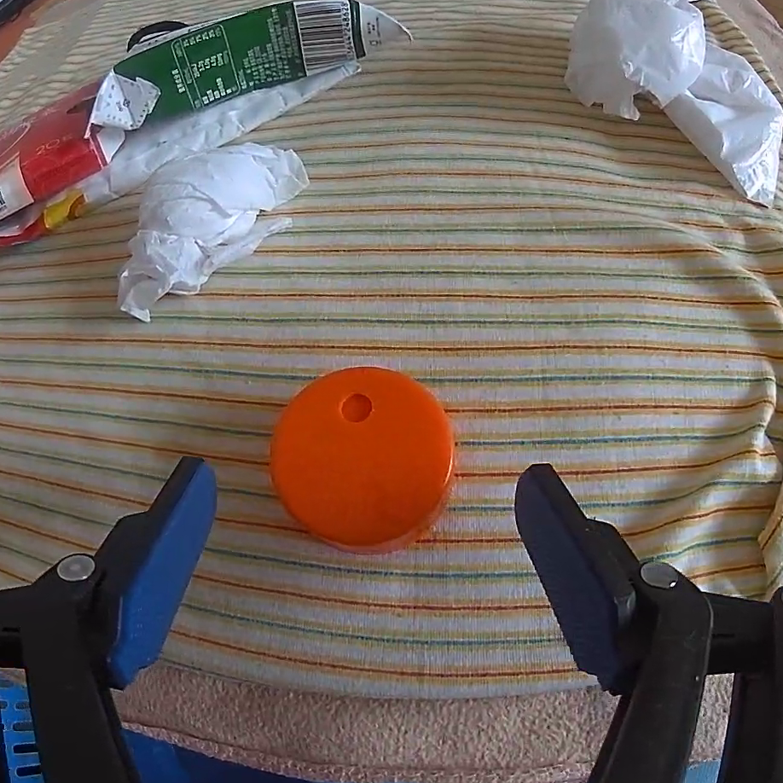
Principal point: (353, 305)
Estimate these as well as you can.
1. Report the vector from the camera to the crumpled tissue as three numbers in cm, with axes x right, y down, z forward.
[-4.9, -3.3, 15.7]
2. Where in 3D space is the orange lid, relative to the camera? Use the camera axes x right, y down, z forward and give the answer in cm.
[0.1, 3.3, 11.8]
